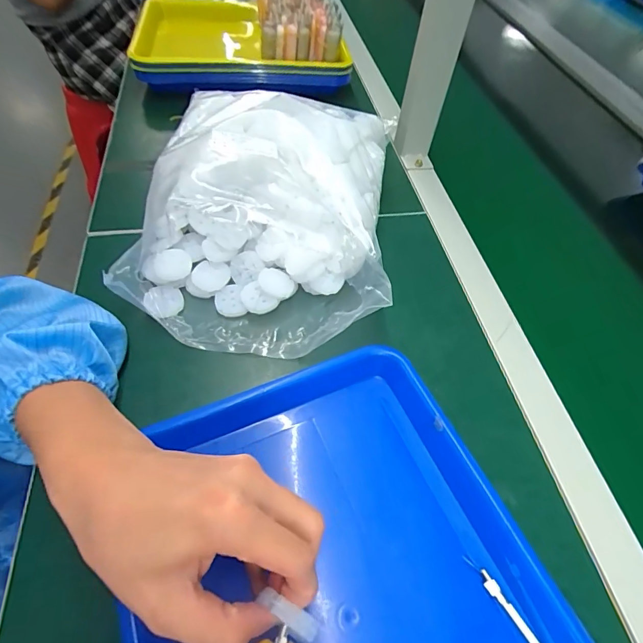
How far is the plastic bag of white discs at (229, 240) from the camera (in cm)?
41.3
